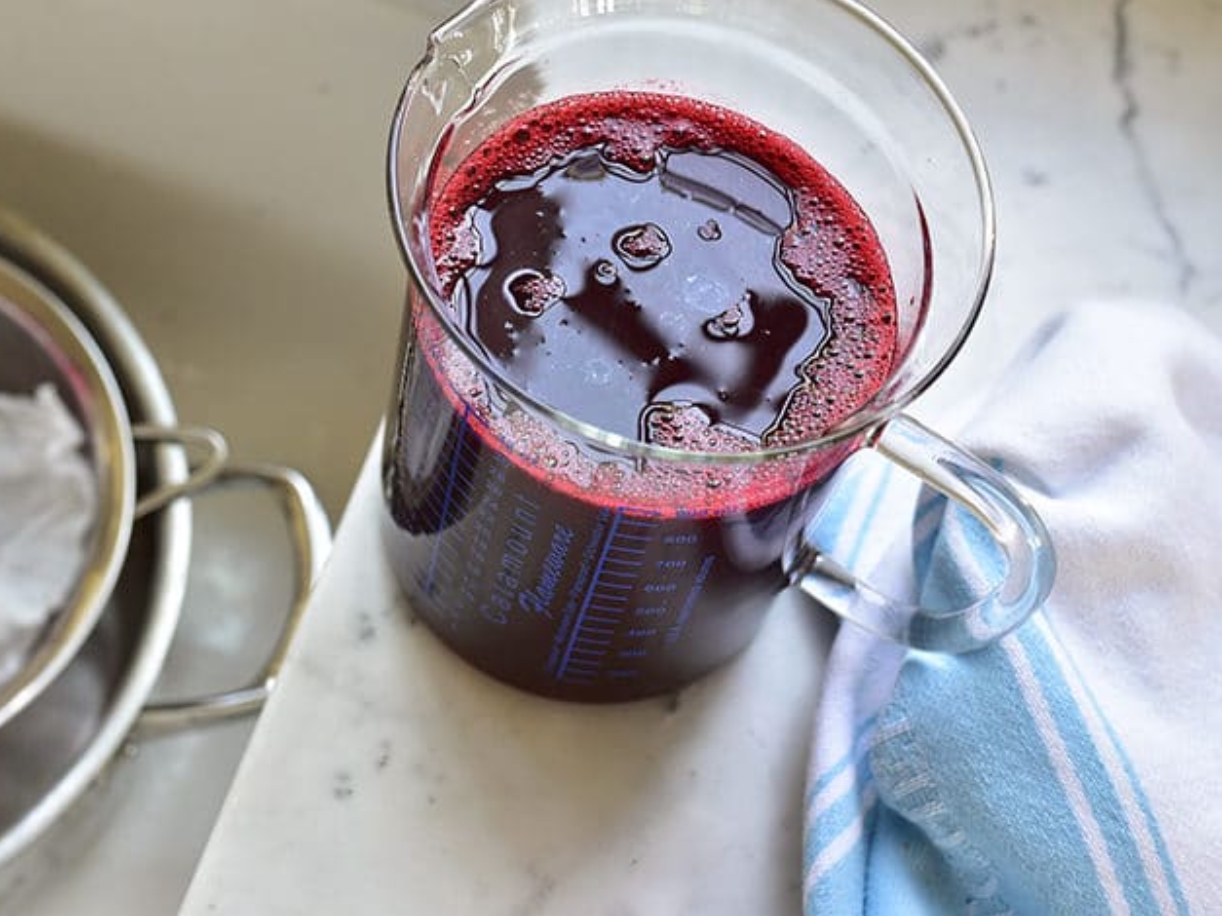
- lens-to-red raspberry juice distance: 20.2 in
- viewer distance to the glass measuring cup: 19.8 in
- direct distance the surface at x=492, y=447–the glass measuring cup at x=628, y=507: 1.2 in
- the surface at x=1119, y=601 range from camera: 22.4 in
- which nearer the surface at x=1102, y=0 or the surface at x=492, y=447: The surface at x=492, y=447
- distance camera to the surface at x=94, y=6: 30.4 in
